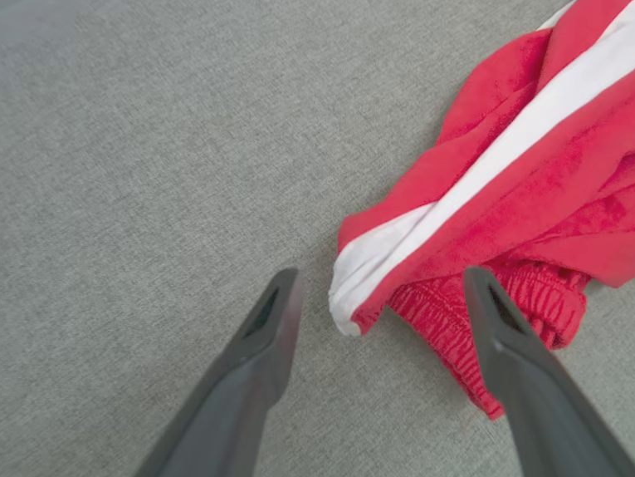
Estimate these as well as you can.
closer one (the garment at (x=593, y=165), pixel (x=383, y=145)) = garment at (x=593, y=165)
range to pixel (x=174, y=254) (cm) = 19
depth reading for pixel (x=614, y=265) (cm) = 16
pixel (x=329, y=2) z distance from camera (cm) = 24
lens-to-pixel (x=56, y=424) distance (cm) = 17
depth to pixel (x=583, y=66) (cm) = 18
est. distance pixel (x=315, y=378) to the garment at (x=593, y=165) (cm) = 15
